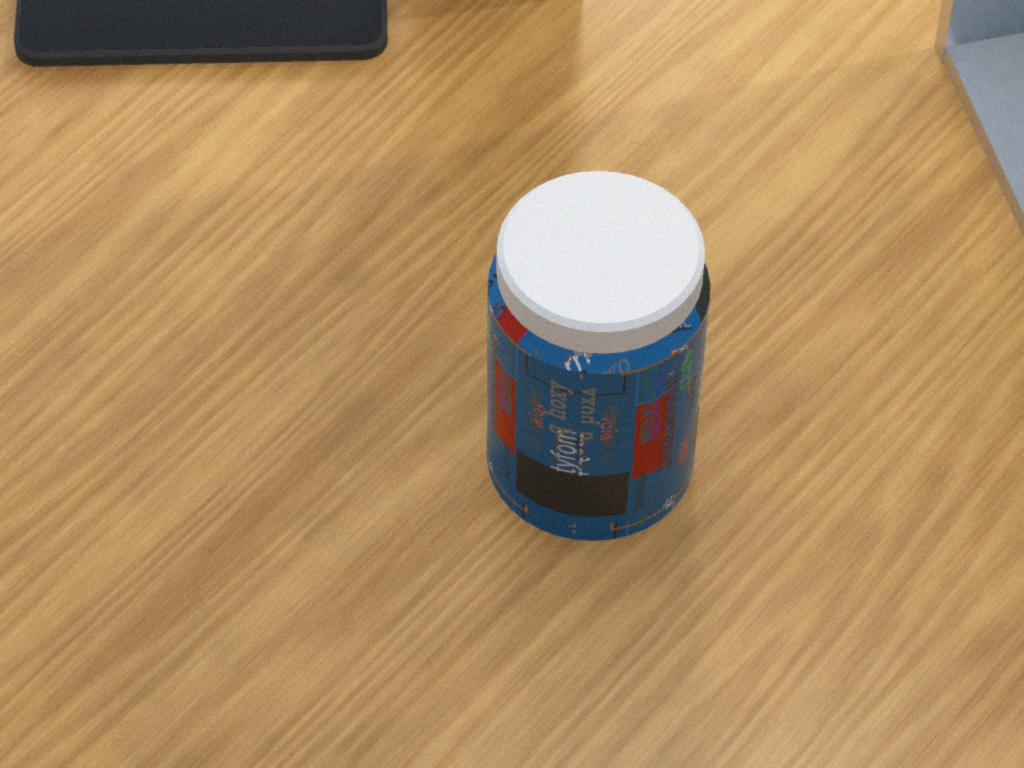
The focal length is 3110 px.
The range from the camera to the jar seen at column 595, row 355 is 98.8cm.
The range from the camera to the spot at column 577, row 344 is 98.3cm.
The range from the camera to the spot at column 915, row 440 is 109.9cm.
The range from the camera to the spot at column 885, row 556 is 106.9cm.
The range from the camera to the spot at column 719, row 290 is 113.9cm.
